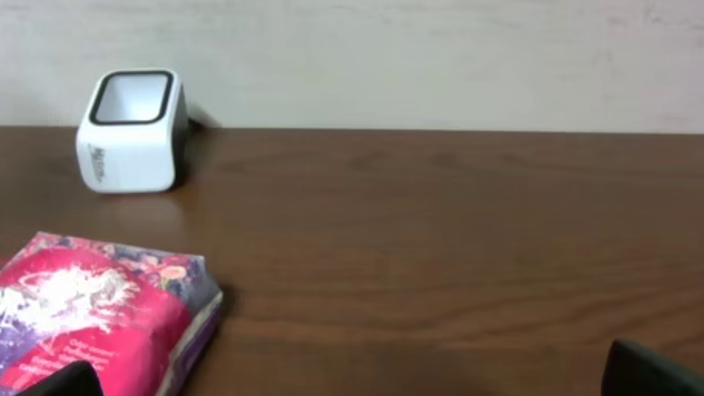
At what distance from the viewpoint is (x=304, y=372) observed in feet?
0.97

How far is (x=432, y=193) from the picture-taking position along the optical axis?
0.48 m

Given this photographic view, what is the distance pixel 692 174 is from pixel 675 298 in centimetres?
22.2

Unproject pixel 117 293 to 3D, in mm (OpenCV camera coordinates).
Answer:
(-127, 52, 265)

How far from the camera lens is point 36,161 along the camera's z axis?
1.737ft

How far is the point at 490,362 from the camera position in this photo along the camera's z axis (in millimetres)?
305

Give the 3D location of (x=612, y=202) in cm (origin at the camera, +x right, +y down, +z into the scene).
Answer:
(24.3, 0.5, 47.2)

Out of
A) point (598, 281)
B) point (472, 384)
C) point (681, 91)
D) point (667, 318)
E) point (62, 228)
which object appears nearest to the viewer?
point (472, 384)

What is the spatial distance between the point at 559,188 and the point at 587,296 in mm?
158

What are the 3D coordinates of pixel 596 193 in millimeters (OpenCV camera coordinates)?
(235, -4, 486)

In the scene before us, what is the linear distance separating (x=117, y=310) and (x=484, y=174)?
0.37 m

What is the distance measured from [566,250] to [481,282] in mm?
88

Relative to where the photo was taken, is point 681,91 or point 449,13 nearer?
point 449,13

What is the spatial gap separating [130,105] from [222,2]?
0.15 m

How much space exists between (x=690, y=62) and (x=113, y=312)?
2.037 feet

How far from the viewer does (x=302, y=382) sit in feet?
0.95

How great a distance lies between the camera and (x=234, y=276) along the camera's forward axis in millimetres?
371

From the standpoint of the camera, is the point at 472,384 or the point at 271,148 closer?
the point at 472,384

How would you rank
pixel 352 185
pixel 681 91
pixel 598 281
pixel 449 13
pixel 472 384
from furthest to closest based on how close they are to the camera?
1. pixel 681 91
2. pixel 449 13
3. pixel 352 185
4. pixel 598 281
5. pixel 472 384

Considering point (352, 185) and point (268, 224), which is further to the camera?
point (352, 185)

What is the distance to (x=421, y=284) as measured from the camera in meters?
0.37

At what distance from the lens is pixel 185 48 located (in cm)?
56.1

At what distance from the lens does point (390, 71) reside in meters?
0.57
